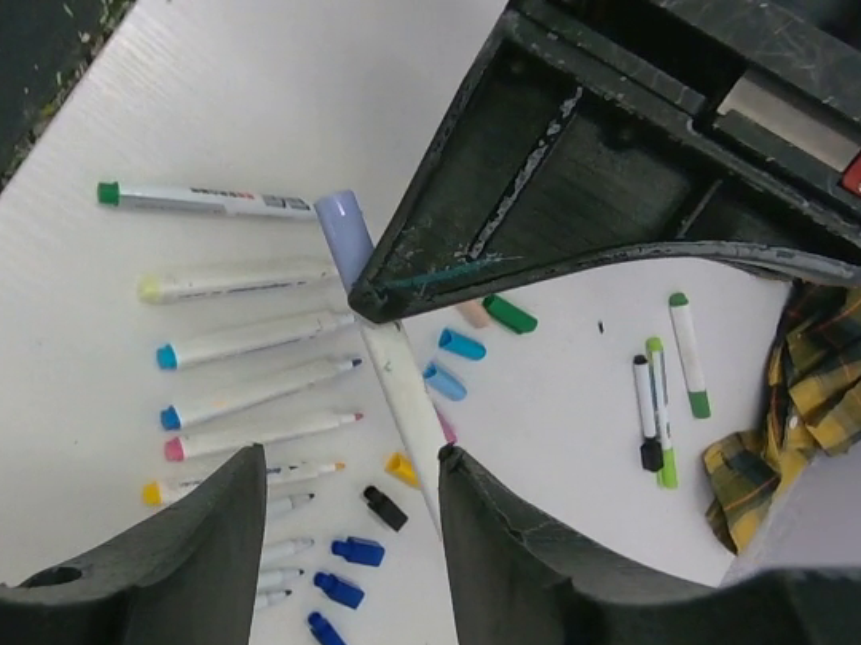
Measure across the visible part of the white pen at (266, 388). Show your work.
True span ≈ 11.1 cm
Edge pixels: (162, 419), (361, 362)
Span in pixels = √((361 - 162)² + (419 - 362)²) = 207 px
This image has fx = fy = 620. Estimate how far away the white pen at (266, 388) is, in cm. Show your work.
Distance = focal length × true span / span in pixels = 620 × 11.1 / 207 = 33.2 cm
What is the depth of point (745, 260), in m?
0.14
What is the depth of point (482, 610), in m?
0.10
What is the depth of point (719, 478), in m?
0.55
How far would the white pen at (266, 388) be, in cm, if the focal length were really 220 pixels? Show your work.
Distance = focal length × true span / span in pixels = 220 × 11.1 / 207 = 11.8 cm
